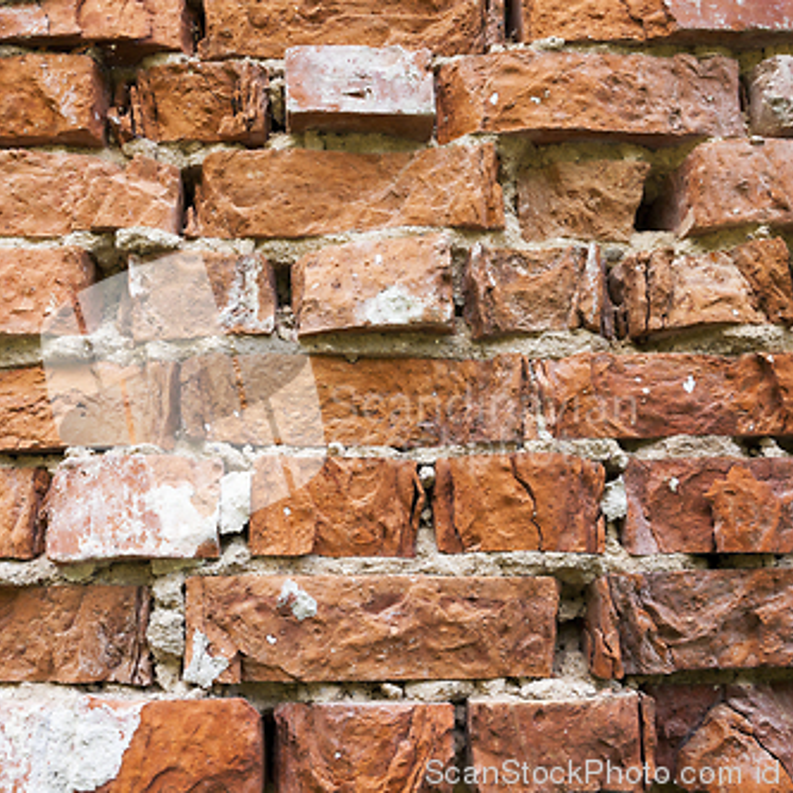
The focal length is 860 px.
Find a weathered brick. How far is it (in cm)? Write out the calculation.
Pixel: (367, 629)
Edges: (186, 629), (553, 625)
Span in the image = sqrt((553 - 186)^2 + (629 - 625)^2) = 367 px
True span: about 25.0 cm
Distance from the camera = focal length * true span / span in the image = 860 * 25.0 / 367 = 58.6 cm
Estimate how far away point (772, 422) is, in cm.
61.9
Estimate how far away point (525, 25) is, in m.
0.661
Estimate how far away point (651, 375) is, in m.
0.622
